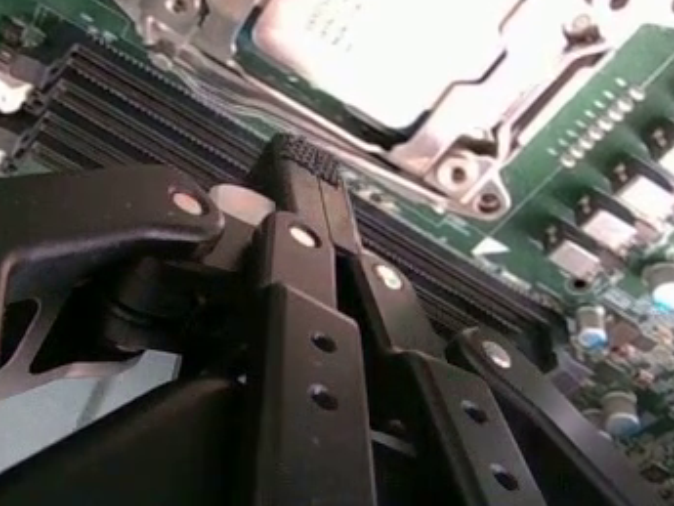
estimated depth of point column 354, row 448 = 0.08 meters
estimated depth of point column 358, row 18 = 0.15 meters
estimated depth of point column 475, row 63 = 0.16 meters
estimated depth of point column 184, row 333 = 0.11 meters
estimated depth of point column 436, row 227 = 0.19 meters
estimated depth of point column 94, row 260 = 0.10 meters
